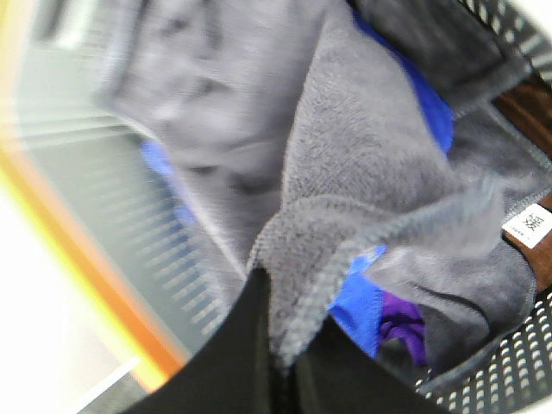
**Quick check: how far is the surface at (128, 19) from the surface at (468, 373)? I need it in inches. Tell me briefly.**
Straight line: 13.7 in.

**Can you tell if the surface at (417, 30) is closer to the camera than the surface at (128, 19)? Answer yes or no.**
yes

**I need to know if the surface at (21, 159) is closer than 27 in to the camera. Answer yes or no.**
yes

